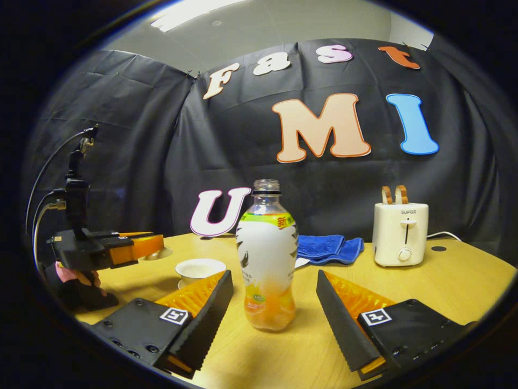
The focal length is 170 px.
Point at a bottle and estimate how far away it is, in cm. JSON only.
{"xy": [267, 259], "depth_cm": 16.1}
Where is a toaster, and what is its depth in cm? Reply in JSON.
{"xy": [400, 234], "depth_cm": 32.7}
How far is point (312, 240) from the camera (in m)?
0.601
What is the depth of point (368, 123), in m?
0.547
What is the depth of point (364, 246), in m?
0.537
